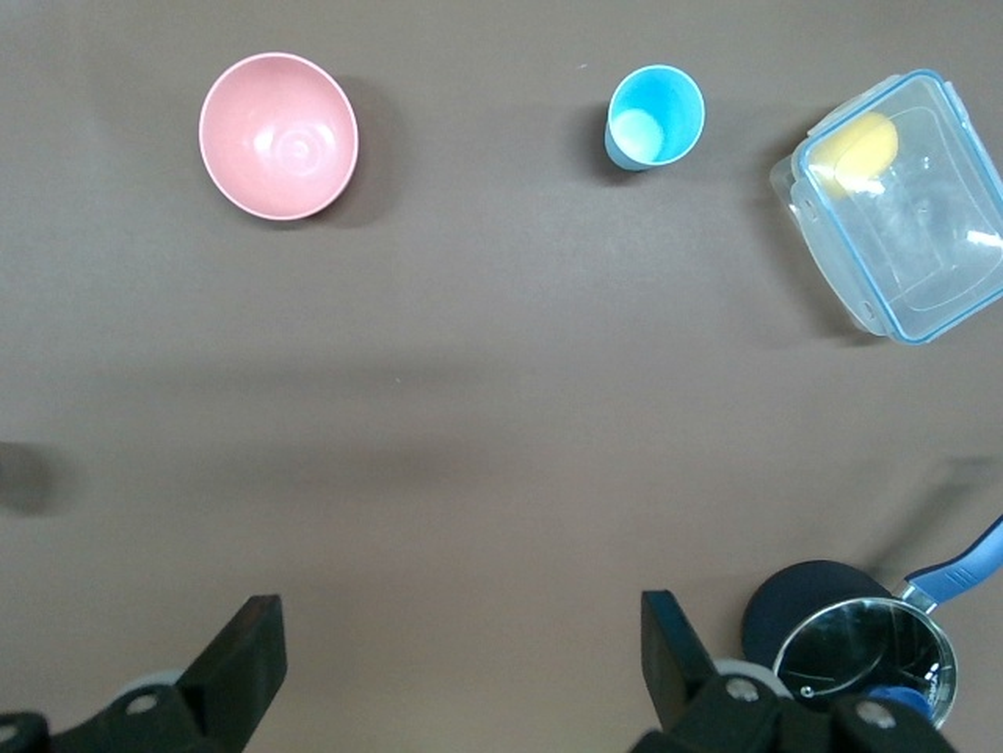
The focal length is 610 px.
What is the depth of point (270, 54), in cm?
54.2
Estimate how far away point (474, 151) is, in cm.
55.5
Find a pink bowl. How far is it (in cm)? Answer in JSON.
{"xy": [276, 124], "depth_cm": 53.8}
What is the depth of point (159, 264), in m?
0.572
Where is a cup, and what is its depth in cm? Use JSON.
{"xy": [655, 105], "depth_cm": 53.3}
